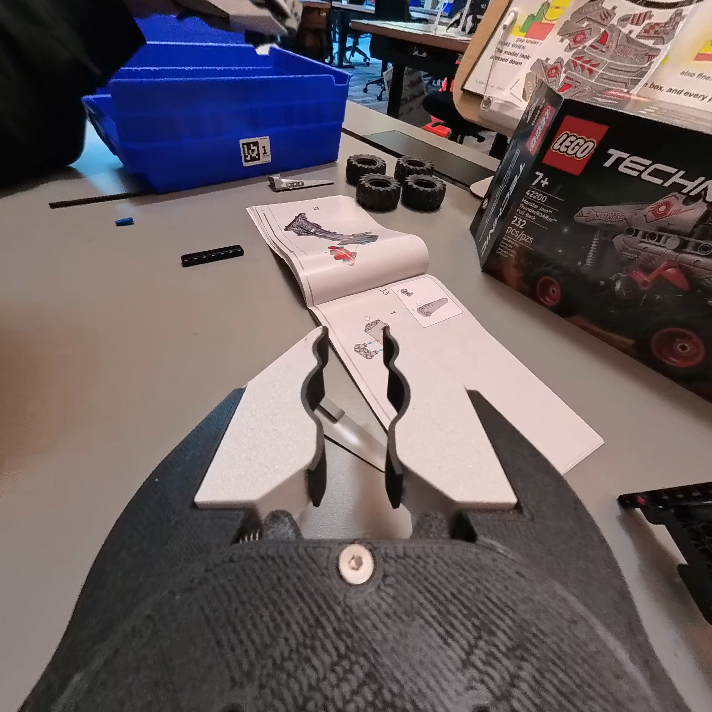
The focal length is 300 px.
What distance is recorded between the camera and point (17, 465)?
0.513 ft

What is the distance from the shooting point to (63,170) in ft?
1.187

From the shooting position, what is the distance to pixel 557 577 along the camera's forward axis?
0.169 ft

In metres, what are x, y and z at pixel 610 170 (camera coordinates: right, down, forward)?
(0.175, -0.128, 0.205)

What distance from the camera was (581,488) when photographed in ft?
0.579

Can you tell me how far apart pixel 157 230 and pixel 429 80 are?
3.409 m

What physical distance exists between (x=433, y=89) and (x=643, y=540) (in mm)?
3522

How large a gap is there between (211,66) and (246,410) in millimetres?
609

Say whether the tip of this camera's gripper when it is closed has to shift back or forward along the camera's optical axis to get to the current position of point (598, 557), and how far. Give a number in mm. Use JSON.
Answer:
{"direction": "back", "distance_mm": 98}

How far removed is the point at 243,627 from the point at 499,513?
0.049 metres

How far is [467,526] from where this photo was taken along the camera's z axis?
0.198 ft

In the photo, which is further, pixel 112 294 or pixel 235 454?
pixel 112 294

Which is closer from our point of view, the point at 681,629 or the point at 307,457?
the point at 307,457

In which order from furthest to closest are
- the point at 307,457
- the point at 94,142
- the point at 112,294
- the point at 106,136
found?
the point at 94,142 > the point at 106,136 > the point at 112,294 > the point at 307,457

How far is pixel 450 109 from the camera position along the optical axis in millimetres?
1823

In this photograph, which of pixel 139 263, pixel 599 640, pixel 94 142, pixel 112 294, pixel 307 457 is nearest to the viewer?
pixel 599 640

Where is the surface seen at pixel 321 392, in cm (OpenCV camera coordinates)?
(-1.3, 1.3, 11.1)

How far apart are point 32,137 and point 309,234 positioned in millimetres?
292

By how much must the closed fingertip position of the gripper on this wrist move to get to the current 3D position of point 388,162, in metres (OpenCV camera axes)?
(0.053, -0.298, 0.331)

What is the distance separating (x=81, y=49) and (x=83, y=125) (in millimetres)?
74

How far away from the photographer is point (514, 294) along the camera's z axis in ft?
0.954

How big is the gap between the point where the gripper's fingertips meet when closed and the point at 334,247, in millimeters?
148

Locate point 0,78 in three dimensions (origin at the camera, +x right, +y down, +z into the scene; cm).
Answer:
(-31.3, -24.5, 26.3)

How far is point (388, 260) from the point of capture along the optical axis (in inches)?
10.67

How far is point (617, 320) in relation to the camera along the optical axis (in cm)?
24.4

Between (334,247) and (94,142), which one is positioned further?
(94,142)

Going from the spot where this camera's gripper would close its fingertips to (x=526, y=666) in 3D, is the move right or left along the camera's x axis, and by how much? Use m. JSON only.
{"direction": "right", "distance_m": 0.023}
